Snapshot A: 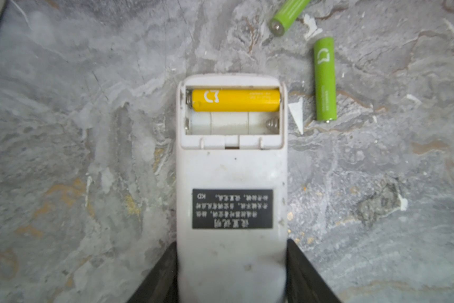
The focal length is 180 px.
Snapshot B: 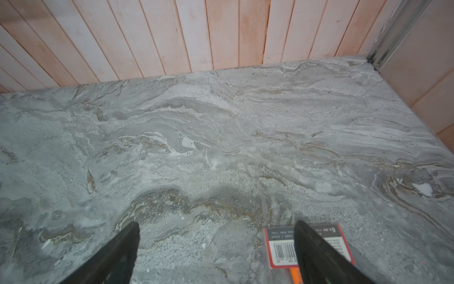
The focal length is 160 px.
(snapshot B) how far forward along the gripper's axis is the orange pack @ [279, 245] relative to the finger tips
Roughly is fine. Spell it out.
Two inches.
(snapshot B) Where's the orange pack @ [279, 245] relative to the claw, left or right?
Right.
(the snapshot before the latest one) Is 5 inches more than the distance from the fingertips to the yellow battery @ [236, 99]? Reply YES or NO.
YES.
